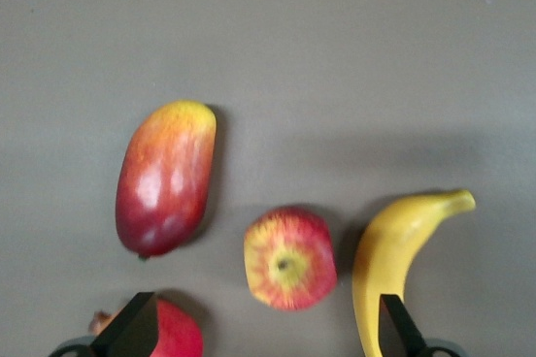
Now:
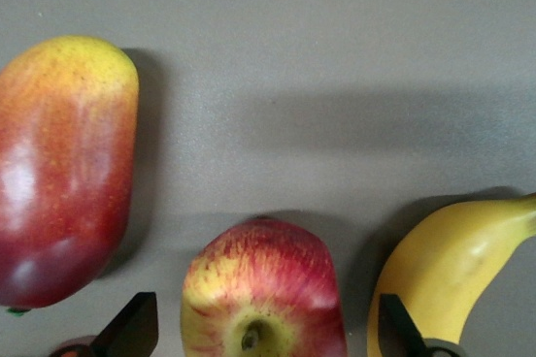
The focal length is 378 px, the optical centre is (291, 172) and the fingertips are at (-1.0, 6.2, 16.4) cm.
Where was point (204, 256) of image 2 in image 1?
[255, 223]
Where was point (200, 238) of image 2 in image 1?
[247, 219]
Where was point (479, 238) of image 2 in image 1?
[416, 217]
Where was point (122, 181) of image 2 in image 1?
[207, 183]
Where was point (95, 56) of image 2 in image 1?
[197, 112]
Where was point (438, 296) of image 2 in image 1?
[391, 250]
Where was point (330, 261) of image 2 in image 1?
[327, 228]
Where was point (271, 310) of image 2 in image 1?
[294, 249]
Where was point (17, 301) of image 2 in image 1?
[146, 250]
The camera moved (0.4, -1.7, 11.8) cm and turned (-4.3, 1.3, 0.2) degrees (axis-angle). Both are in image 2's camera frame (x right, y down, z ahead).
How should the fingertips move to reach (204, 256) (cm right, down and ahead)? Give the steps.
Same point in image 1: (255, 223)
Lens distortion: small
Corrected for the turn = (255, 223) rotated by (4.3, -1.3, -0.2) degrees = (247, 195)
Parallax in y = 195 − 256 = -61 px
Pixels from centre = 195 − 172 = 23 px
Depth = (focal length × move down − pixels from centre × move ahead) / parallax = (378 × (-1.7) − 23 × 11.8) / (-61) = (-642.6 − 271.4) / (-61) = -914 / (-61) = 15.0 cm
Right of the camera = (x − centre x) × depth / focal length = (204 − 291) × 15.0 / 378 = -3.5 cm
Down from the camera = (y − centre y) × depth / focal length = (256 − 172) × 15.0 / 378 = 3.3 cm
Offset = (right, down, depth) − fingertips = (-3.5, 3.3, 15.0) − (-1.0, 6.2, 16.4) = (-2.5, -2.9, -1.4) cm
Between the fingers? no
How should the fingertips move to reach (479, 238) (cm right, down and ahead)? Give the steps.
Same point in image 1: (416, 217)
Lens distortion: small
Corrected for the turn = (416, 217) rotated by (4.3, -1.3, -0.2) degrees = (406, 188)
Parallax in x = 406 − 479 = -73 px
Pixels from centre = 406 − 291 = 115 px
Depth = (focal length × move right − pixels from centre × move ahead) / parallax = (378 × 0.4 − 115 × 11.8) / (-73) = (151.2 − 1357) / (-73) = -1205.8 / (-73) = 16.5 cm
Right of the camera = (x − centre x) × depth / focal length = (479 − 291) × 16.5 / 378 = 8.2 cm
Down from the camera = (y − centre y) × depth / focal length = (238 − 172) × 16.5 / 378 = 2.9 cm
Offset = (right, down, depth) − fingertips = (8.2, 2.9, 16.5) − (-1.0, 6.2, 16.4) = (9.2, -3.3, 0.1) cm
Between the fingers? no
